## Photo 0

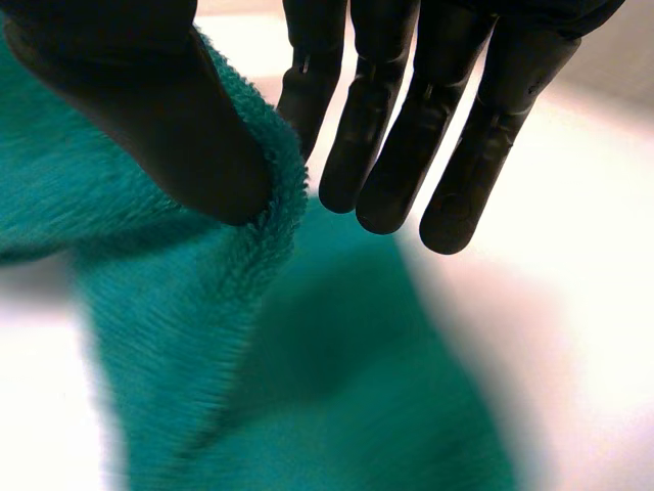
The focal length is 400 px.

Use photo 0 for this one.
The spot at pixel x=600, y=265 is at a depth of 257 mm.
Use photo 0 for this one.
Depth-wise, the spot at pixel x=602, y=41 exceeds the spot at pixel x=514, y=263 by 245 mm.
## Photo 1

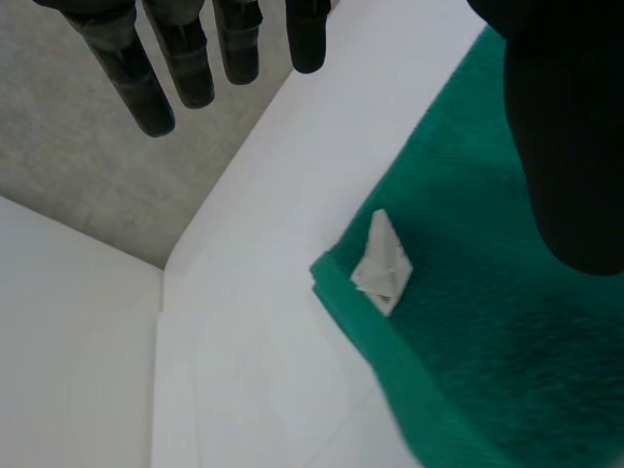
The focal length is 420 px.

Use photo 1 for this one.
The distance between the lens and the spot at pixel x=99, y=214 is 668 mm.
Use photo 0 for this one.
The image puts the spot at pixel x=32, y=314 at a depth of 185 mm.
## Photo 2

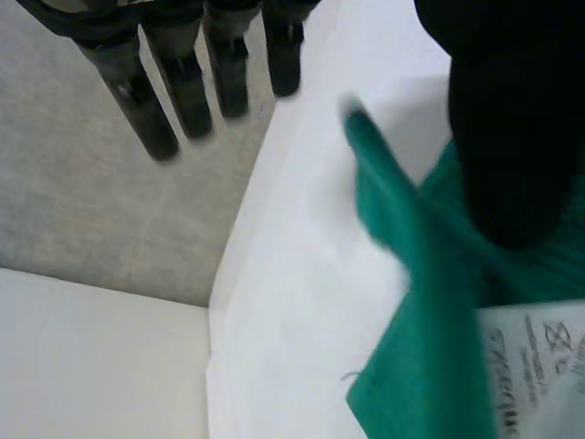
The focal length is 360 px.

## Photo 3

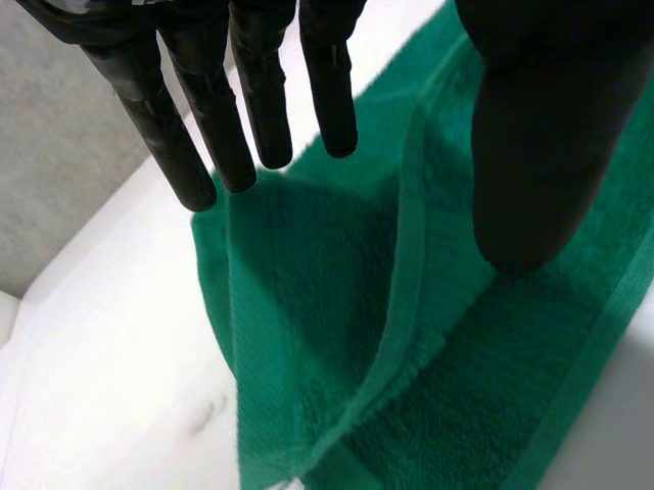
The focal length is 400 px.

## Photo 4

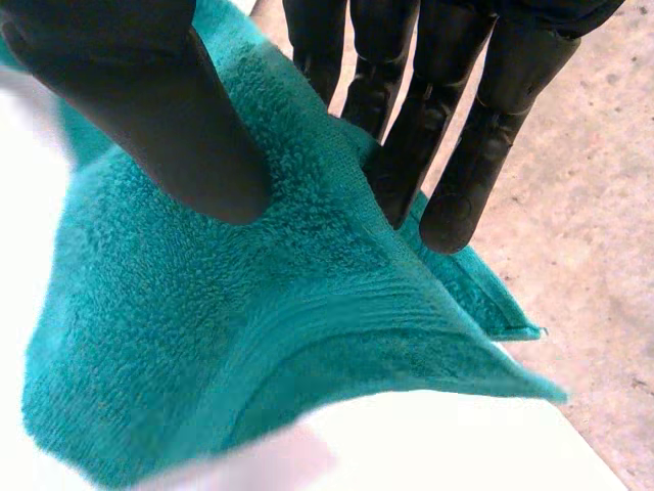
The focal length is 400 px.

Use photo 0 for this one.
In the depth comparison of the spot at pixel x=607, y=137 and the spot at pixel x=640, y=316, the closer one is the spot at pixel x=640, y=316.
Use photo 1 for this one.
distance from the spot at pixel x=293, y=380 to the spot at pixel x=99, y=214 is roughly 532 mm
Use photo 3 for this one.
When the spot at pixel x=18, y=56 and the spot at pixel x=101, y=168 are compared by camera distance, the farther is the spot at pixel x=101, y=168.
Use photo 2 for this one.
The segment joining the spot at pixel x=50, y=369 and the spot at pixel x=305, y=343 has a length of 326 mm.
